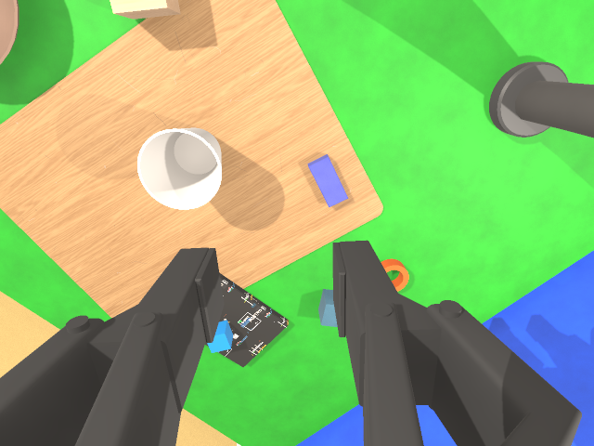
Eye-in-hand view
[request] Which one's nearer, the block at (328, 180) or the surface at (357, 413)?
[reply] It's the block at (328, 180).
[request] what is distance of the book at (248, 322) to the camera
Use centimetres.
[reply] The depth is 58cm.
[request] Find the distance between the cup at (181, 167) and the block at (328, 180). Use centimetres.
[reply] Approximately 20cm.
